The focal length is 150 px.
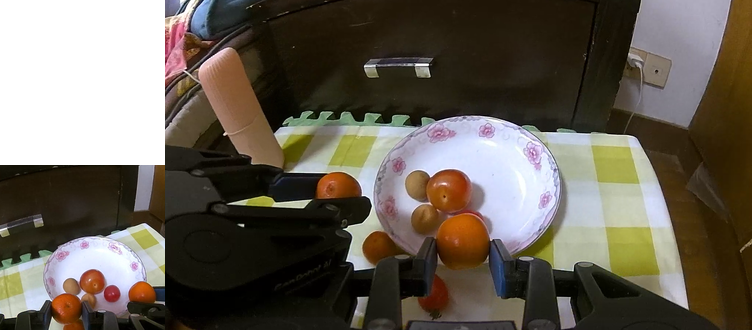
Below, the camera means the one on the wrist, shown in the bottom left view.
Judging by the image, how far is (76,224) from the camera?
35.0 centimetres

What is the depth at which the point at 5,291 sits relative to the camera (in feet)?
0.886

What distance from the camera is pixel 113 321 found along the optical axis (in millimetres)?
86

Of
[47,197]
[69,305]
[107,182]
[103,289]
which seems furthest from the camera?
[107,182]

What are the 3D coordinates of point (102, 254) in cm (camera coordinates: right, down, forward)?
(4.3, 1.4, 32.5)

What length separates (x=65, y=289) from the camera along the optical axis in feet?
0.825

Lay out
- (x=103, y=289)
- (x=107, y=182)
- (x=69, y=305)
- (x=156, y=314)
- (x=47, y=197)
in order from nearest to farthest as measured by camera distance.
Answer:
(x=156, y=314) → (x=69, y=305) → (x=103, y=289) → (x=47, y=197) → (x=107, y=182)

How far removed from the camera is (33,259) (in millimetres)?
333

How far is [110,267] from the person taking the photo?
0.305 m

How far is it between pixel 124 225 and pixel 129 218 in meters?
0.023

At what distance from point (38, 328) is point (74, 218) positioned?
0.272 meters

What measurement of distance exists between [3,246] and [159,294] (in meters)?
0.311

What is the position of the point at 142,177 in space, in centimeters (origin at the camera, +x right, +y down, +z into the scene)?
(35.1, -41.3, 78.4)

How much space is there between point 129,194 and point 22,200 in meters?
0.238

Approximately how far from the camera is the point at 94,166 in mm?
281

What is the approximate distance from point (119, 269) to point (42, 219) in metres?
0.186

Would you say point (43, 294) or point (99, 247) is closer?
point (43, 294)

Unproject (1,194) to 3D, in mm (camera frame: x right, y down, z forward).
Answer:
(-147, -104, 249)

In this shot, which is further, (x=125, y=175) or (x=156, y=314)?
(x=125, y=175)

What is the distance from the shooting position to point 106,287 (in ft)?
0.895

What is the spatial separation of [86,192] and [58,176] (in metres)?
0.068

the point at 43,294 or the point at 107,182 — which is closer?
the point at 43,294

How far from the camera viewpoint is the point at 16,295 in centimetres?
26.4
